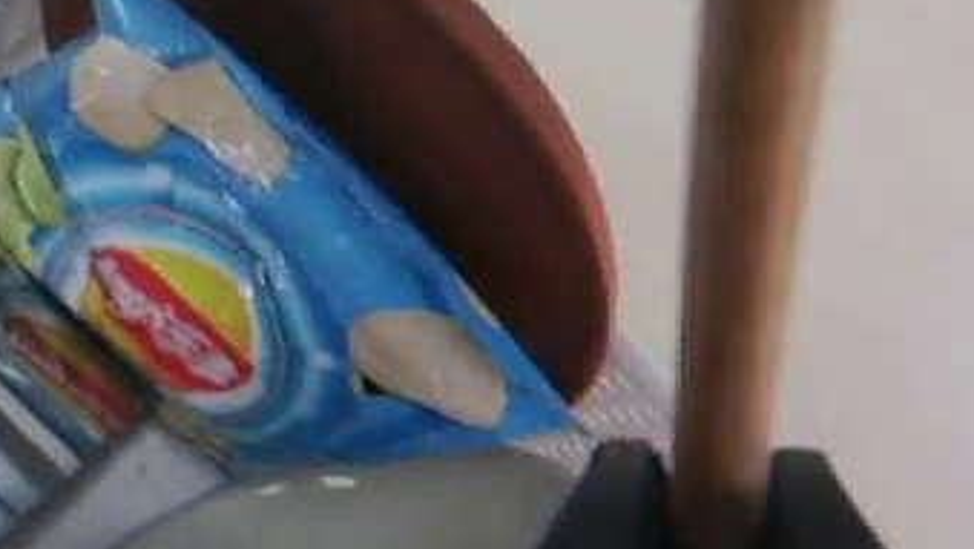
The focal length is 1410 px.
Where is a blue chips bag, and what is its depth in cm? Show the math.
Location: (303, 329)
Edge pixels: (35, 66), (421, 452)
Size in the image = √((421 − 35)² + (452 − 66)²) = 546 px
Physical size ≈ 11.3 cm
Distance = focal length × physical size / size in the image = 1410 × 11.3 / 546 = 29.2 cm
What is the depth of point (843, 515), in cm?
10.3
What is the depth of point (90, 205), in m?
0.287
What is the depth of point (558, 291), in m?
0.288
